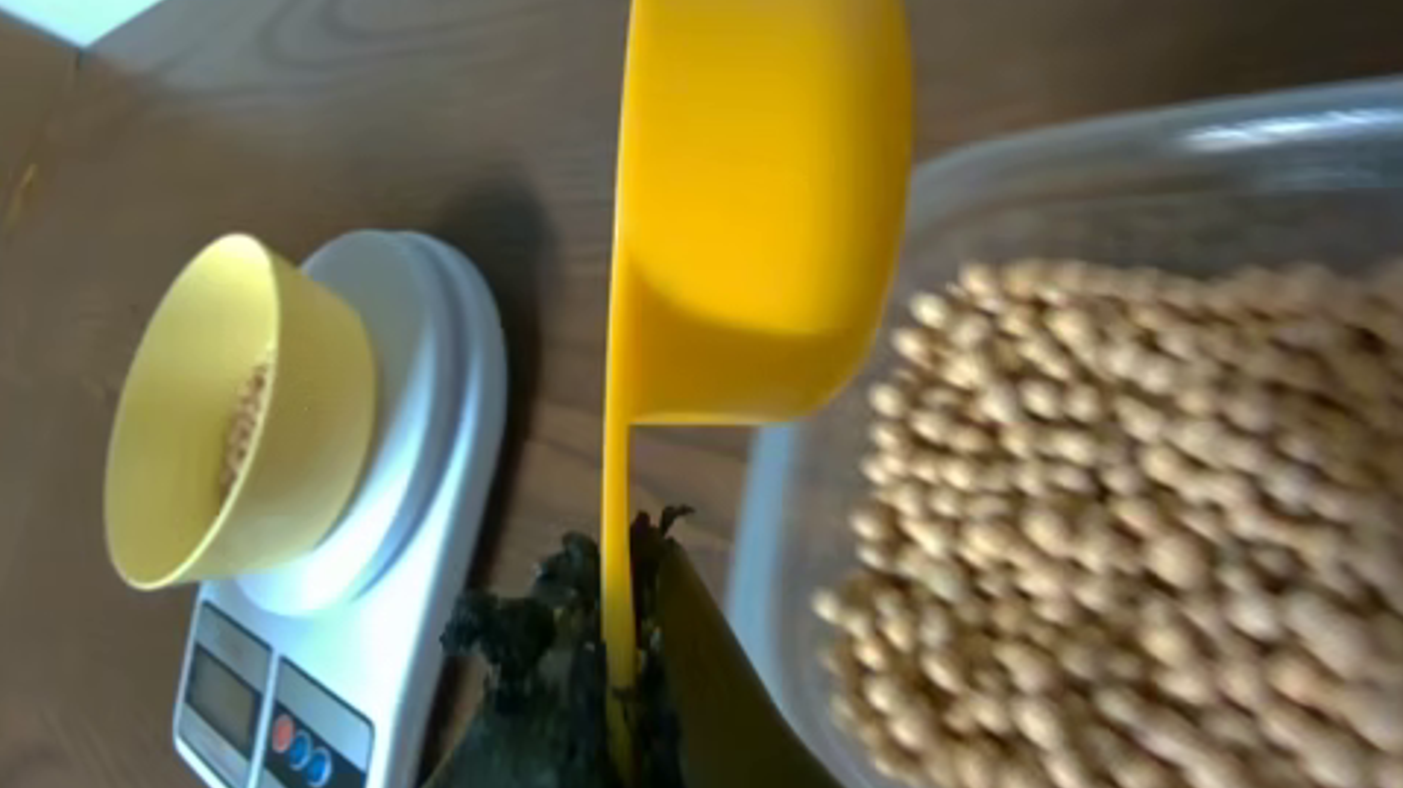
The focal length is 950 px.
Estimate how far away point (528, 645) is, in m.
0.071
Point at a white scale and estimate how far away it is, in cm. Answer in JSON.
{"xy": [311, 648], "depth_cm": 32.7}
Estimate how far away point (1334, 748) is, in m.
0.116
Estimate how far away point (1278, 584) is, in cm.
13.0
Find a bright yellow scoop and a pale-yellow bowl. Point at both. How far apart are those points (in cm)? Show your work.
Bright yellow scoop: at (765, 121), depth ≈ 9.5 cm
Pale-yellow bowl: at (247, 309), depth ≈ 35.8 cm
Offset across the image ≈ 14.8 cm
Depth offset = 35.8 - 9.5 = 26.3 cm
Straight-line distance = sqrt(offset across the image^2 + depth offset^2) = sqrt(14.8^2 + 26.3^2) = 30.2 cm
